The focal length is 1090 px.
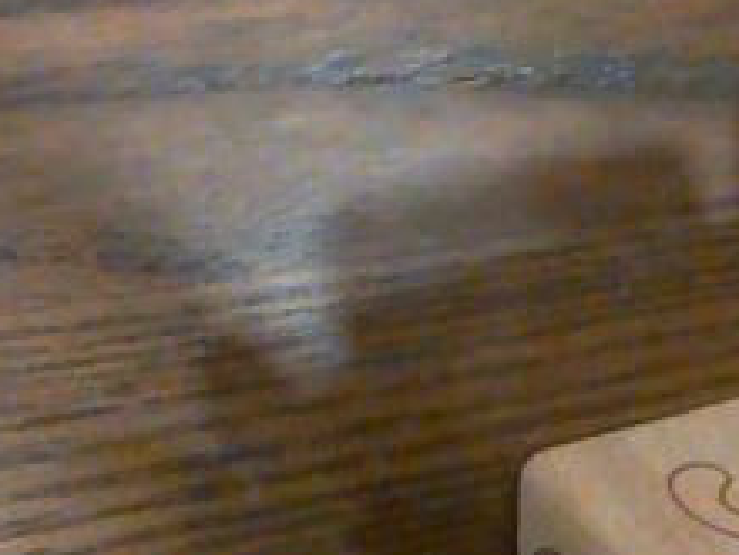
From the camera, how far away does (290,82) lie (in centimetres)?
7.5

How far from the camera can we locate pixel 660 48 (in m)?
0.084

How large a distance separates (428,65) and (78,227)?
0.087 feet

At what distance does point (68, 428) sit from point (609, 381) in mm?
45

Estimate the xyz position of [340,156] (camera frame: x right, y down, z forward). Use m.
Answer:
(-0.002, -0.009, 0.078)

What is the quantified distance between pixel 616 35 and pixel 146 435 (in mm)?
46

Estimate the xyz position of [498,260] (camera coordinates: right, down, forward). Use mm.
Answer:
(10, -1, 86)

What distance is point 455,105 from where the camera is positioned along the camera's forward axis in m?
0.080

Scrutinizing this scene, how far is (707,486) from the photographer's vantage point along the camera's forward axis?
0.086 meters

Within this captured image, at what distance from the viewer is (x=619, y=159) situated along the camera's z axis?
3.39 inches

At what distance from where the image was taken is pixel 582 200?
0.283ft

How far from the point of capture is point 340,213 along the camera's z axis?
8.0 cm

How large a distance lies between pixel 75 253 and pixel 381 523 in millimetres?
34

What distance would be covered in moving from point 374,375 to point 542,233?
1.7 cm

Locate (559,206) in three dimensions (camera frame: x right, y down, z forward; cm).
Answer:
(1.5, -0.6, 8.6)

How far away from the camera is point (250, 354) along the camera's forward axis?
0.267 feet

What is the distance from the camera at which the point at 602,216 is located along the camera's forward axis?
88 mm

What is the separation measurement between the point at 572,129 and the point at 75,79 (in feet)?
0.121
